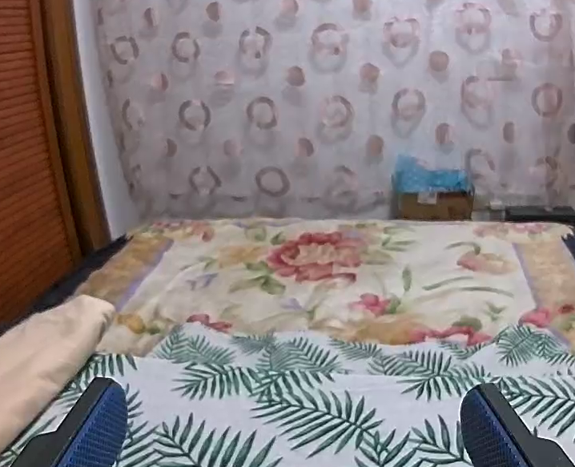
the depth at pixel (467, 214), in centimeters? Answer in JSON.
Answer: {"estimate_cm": 187.2}
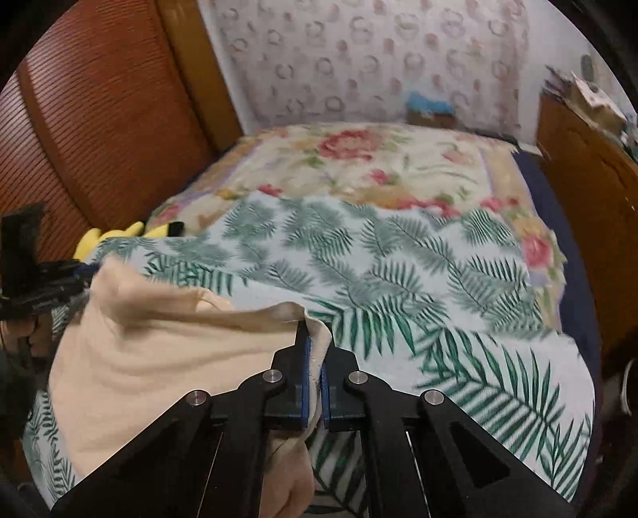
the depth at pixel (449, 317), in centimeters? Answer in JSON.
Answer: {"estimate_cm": 31.8}
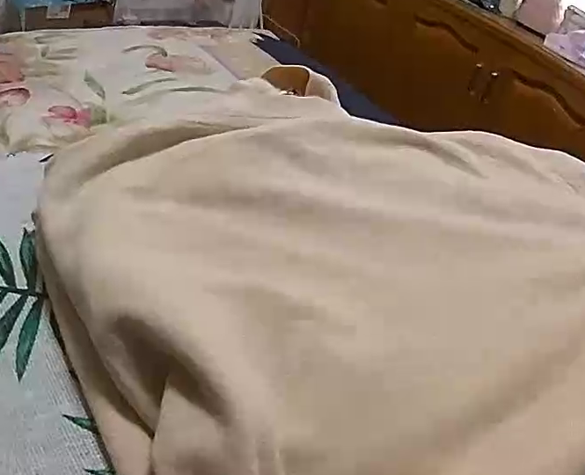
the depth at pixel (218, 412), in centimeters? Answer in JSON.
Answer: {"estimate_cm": 11.5}
